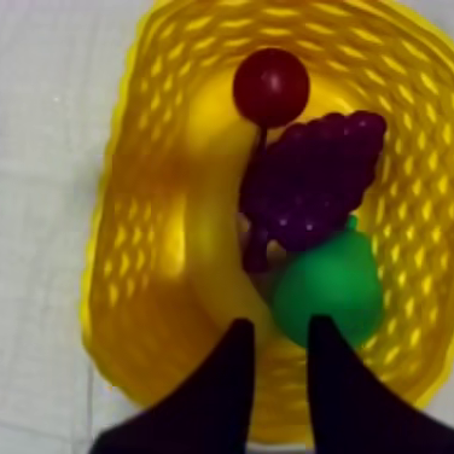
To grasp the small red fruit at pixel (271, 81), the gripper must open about 0.047 m.
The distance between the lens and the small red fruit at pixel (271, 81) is 0.262 m.
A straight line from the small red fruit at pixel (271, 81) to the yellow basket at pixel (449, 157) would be 0.110 m long.
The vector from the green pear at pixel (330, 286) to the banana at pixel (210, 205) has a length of 0.083 m.
